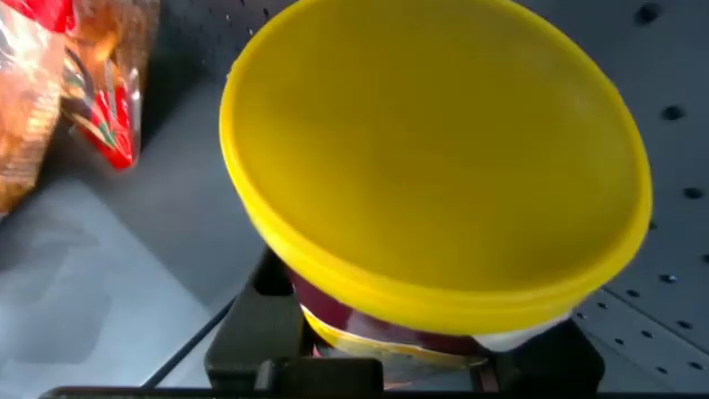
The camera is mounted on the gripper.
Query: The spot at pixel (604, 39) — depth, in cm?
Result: 13 centimetres
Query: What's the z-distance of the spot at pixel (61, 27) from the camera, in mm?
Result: 218 millimetres
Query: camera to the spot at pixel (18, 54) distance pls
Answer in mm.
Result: 217 millimetres
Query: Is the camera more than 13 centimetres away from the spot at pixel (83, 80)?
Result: Yes
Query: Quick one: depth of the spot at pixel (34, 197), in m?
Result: 0.29 metres
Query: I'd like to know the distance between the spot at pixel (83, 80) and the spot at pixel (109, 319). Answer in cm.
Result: 17 centimetres
